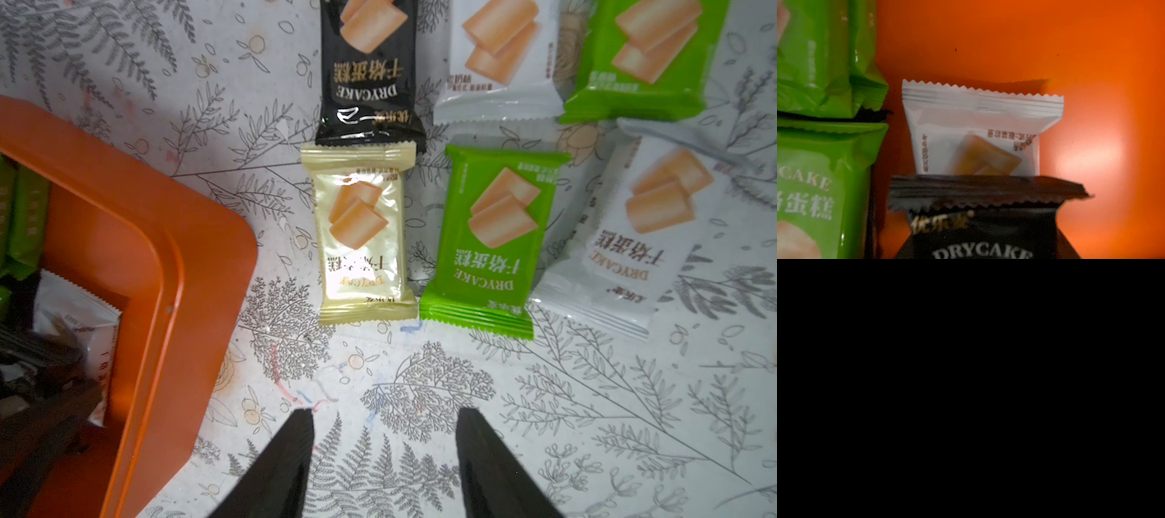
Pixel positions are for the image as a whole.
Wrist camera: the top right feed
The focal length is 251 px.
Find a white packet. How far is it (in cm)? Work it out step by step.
Pixel: (979, 134)
Edges: (909, 126), (1039, 138)
Span in the image = √((1039 - 909)² + (138 - 126)²) = 131 px
True span ≈ 4.7 cm
Distance from the camera = focal length × true span / span in the image = 251 × 4.7 / 131 = 9.0 cm
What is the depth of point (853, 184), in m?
0.076
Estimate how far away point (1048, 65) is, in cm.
9.5
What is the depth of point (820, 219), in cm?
7.7
